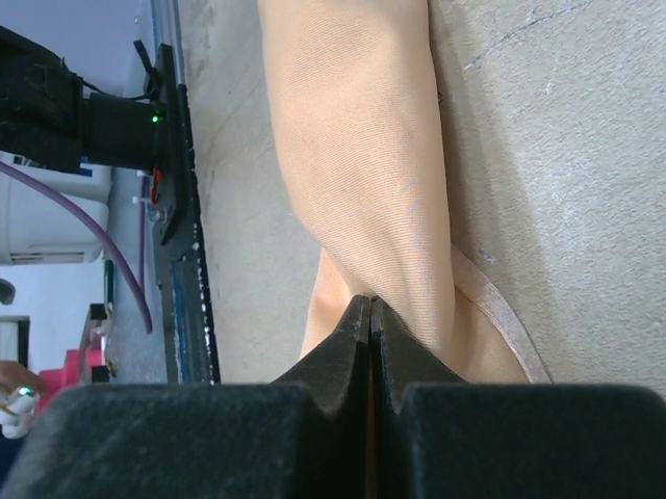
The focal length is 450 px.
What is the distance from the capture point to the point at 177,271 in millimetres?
402

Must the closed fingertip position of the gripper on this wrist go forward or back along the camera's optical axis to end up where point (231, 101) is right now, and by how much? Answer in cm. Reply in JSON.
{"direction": "forward", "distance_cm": 16.3}

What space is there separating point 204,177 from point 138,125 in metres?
0.105

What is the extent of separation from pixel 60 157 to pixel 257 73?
21.2 centimetres

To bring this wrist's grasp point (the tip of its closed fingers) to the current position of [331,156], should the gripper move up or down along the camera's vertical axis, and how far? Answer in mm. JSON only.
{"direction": "up", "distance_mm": 46}

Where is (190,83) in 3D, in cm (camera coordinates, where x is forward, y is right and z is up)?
(40.9, -12.3, 14.5)

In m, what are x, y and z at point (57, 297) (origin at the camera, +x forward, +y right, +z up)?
(2.534, -1.459, -0.259)

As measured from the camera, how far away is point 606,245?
0.092 meters

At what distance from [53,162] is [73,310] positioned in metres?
2.471

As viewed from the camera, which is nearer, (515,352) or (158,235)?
(515,352)

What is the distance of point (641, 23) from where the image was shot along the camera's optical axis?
3.43 inches

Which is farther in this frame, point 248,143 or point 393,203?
point 248,143

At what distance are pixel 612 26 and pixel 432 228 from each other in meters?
0.060

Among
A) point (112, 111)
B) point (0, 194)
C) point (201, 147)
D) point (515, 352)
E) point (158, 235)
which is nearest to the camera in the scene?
point (515, 352)

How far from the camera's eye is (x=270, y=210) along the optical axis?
24.9cm

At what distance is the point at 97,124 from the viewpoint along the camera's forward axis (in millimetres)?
398

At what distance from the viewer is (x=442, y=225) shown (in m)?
0.118

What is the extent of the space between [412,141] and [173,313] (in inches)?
13.05

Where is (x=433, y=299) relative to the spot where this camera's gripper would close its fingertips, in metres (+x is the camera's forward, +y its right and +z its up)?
(-0.036, 0.013, 0.005)

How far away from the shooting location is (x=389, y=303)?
4.83 inches

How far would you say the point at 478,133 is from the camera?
4.88 inches

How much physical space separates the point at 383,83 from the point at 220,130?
0.744 ft

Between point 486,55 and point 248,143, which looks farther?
point 248,143

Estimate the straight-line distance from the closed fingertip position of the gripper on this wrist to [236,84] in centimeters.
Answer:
21.4

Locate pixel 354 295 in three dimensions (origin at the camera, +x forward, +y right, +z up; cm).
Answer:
(14.8, 0.7, -1.5)

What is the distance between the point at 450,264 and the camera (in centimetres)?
11.7

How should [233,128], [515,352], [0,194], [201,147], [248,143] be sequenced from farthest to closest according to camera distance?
[0,194] > [201,147] > [233,128] > [248,143] > [515,352]
